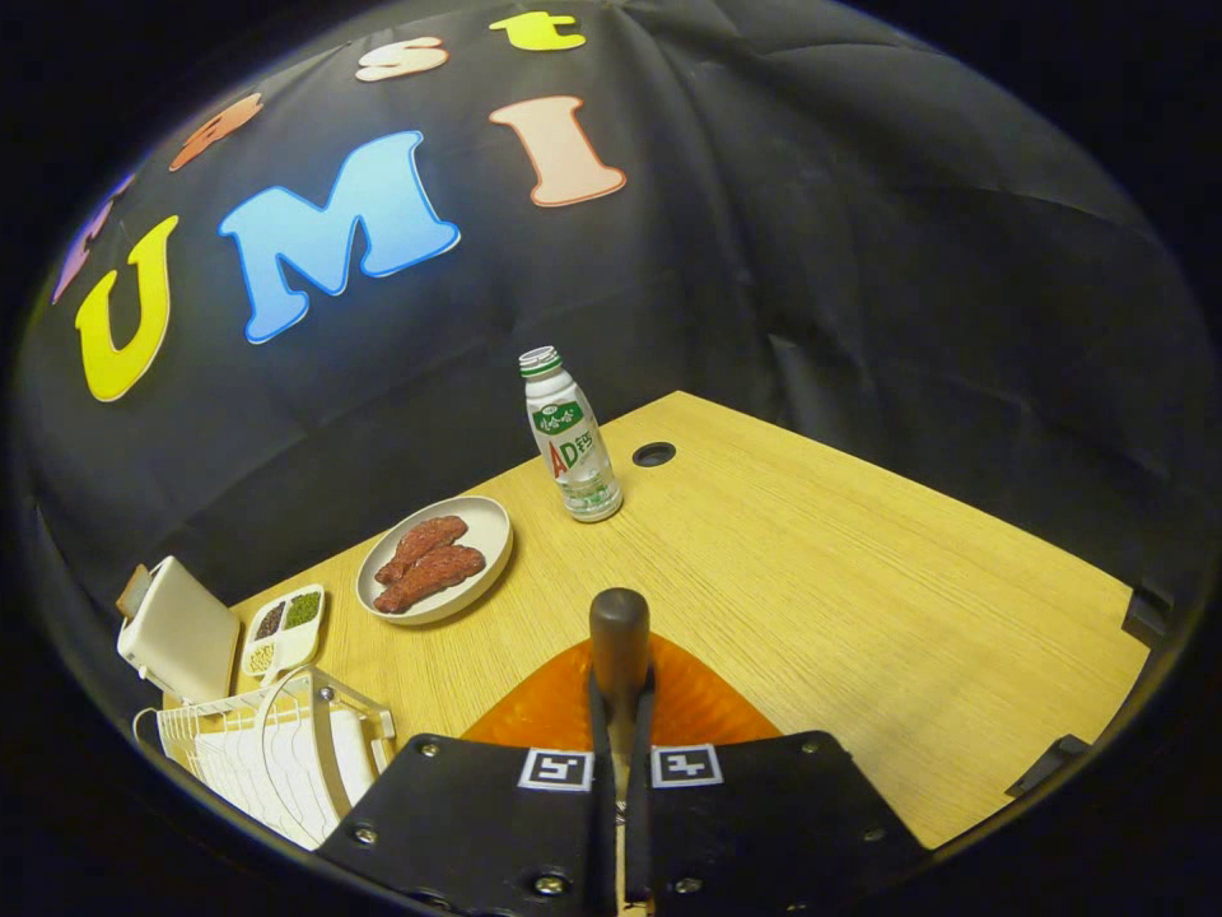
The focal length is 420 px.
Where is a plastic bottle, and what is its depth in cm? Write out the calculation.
Pixel: (572, 440)
Edges: (538, 445), (597, 424)
Apparent span = sqrt((597 - 538)**2 + (445 - 424)**2) = 63 px
Real span ~ 5.6 cm
Depth = focal length * real span / apparent span = 420 * 5.6 / 63 = 37.3 cm
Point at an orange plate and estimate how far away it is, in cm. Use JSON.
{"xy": [690, 707], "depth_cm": 9.3}
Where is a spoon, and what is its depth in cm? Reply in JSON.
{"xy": [620, 637], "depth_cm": 9.4}
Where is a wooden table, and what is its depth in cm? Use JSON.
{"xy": [881, 599], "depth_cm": 22.8}
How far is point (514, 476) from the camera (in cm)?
59.8
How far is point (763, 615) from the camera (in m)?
0.256
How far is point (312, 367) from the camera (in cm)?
45.1
